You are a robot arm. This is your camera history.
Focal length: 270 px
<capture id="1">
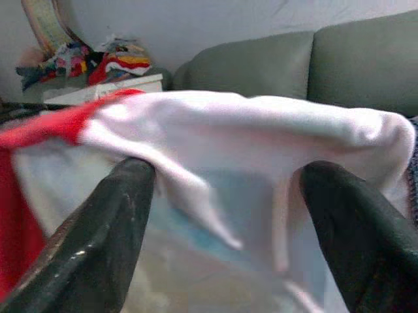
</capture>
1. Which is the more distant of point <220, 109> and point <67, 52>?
point <67, 52>
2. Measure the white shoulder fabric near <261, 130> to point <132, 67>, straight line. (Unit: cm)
124.7
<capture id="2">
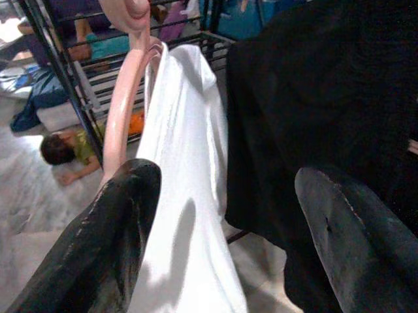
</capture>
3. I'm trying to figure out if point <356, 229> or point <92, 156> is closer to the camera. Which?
point <356, 229>
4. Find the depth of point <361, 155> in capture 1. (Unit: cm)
9.4
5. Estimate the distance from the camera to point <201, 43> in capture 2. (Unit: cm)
93.7
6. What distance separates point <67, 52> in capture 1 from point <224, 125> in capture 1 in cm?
145.8
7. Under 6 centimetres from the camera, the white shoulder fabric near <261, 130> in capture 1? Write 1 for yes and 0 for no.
0
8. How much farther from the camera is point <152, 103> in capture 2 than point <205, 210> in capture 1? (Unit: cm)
8.1
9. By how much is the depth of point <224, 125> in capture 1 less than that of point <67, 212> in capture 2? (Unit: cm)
79.1
